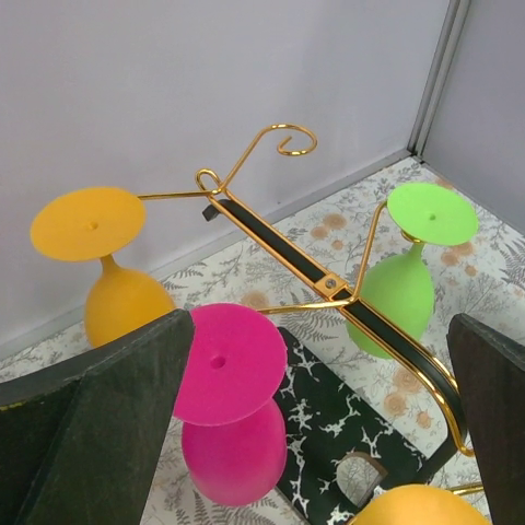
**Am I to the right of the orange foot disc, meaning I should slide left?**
yes

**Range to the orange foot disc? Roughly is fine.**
That's 299 millimetres.

